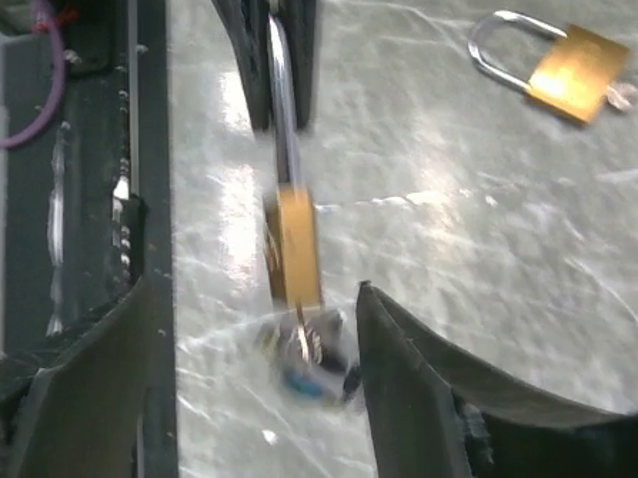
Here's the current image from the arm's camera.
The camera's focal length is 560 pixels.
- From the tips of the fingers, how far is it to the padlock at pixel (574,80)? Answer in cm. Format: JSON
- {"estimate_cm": 37.7}
